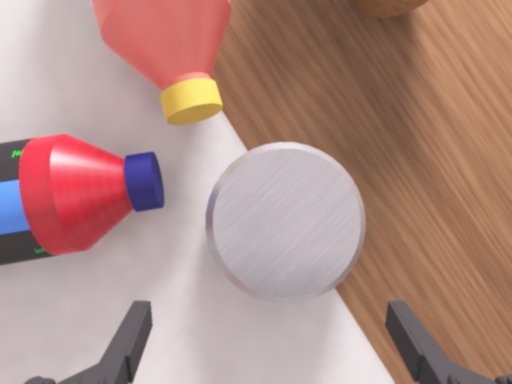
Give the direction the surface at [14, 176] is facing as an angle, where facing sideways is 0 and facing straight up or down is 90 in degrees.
About 76 deg
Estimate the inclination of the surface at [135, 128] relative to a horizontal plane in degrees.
About 0 deg
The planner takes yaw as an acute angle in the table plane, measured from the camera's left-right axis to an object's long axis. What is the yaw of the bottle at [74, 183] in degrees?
About 10 deg
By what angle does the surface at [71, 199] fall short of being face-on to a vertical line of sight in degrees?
About 35 deg
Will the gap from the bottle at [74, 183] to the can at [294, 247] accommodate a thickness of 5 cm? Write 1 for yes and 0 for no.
0
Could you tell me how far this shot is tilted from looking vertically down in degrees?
About 6 deg
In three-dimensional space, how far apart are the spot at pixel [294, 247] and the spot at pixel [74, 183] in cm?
About 11 cm
